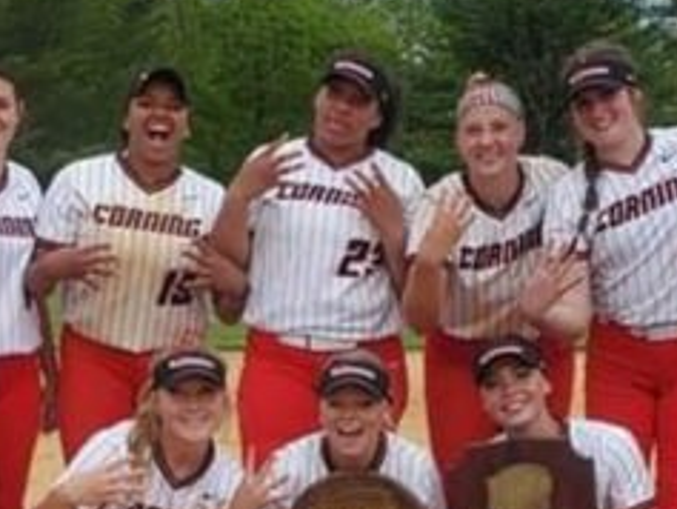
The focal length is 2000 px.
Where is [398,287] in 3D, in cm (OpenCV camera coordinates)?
(17, 10, 582)

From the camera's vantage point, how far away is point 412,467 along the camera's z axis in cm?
538

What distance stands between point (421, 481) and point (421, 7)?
57182 mm

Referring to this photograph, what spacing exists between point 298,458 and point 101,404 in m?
0.80

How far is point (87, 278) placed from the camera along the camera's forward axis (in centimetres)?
578

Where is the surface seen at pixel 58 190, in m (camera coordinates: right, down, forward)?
(-0.84, -0.19, 5.96)

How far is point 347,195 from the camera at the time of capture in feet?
19.1

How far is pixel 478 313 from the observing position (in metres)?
5.75

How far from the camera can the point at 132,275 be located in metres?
5.83

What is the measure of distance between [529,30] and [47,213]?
33.6 m

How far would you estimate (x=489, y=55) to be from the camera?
39.5 meters

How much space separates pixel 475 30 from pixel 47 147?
10.0 meters

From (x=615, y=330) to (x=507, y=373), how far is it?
0.57m

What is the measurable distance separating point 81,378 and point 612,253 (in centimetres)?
160

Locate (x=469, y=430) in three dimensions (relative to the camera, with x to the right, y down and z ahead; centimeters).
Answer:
(38, 51, 582)

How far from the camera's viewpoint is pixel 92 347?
589cm

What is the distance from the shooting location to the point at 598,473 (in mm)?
5289

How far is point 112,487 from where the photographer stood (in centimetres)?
510
